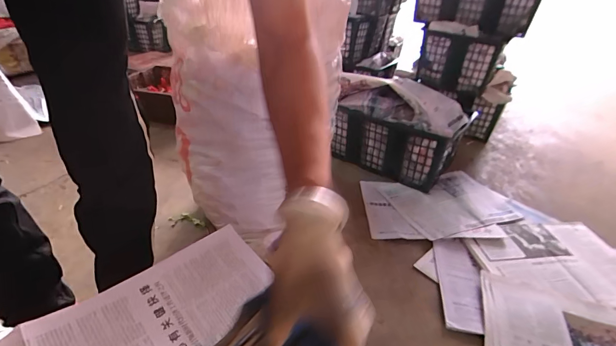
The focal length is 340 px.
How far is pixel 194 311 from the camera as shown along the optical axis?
16.88 inches

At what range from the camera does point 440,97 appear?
1068 millimetres

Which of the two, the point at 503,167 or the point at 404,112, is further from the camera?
the point at 503,167

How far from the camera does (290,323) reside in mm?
230

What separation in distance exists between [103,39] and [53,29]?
0.182 ft

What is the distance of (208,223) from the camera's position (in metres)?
0.857

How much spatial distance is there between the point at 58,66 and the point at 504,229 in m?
1.027

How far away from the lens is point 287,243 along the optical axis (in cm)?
25.3

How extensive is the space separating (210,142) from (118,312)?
0.385 m

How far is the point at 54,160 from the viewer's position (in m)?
1.095

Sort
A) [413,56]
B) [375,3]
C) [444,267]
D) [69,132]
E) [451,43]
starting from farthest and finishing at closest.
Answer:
[413,56]
[375,3]
[451,43]
[444,267]
[69,132]

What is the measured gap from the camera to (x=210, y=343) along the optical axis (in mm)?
406

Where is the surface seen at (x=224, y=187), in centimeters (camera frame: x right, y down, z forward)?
(-18.1, 3.1, 72.8)

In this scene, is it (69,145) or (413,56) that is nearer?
(69,145)

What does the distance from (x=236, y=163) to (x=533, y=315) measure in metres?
0.682

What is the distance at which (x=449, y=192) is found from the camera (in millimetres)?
1077

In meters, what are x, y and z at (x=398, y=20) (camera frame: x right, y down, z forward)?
(0.531, -0.896, 1.976)

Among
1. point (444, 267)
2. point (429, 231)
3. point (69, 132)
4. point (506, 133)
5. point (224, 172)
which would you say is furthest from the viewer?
point (506, 133)

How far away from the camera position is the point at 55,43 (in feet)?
1.326

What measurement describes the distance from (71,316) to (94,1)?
0.368 m

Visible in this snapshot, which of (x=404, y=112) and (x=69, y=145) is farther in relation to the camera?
(x=404, y=112)

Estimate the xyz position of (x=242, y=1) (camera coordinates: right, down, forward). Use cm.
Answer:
(-10.2, -26.7, 52.2)

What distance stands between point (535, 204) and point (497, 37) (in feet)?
1.985
